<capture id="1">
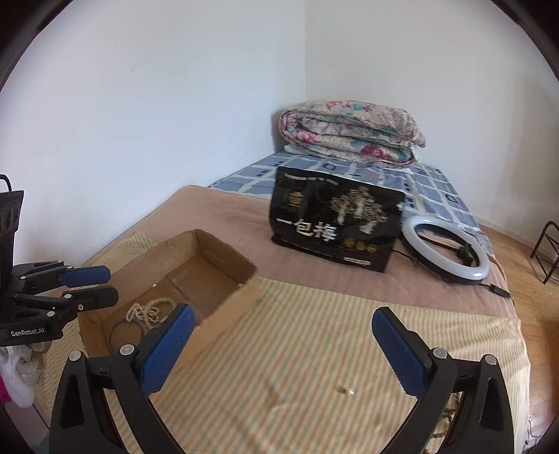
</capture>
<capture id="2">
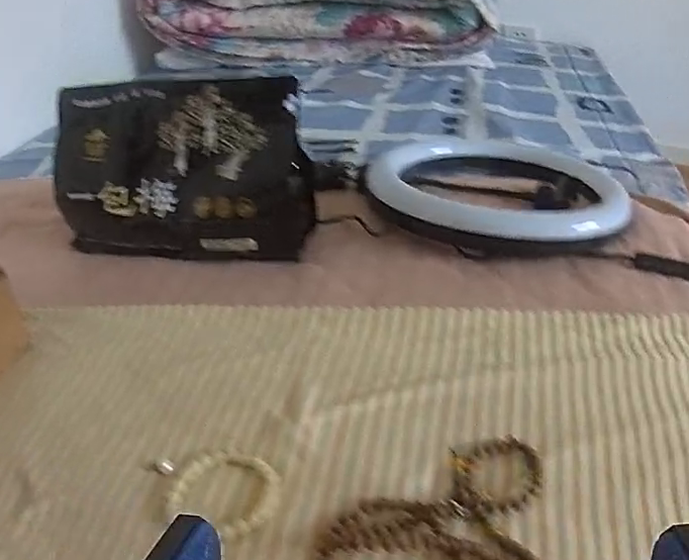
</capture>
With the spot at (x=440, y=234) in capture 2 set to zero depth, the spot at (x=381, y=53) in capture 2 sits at 67.2 cm.
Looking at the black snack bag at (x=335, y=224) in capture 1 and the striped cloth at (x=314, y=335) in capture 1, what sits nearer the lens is the striped cloth.
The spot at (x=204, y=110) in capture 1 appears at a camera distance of 61.0 cm.
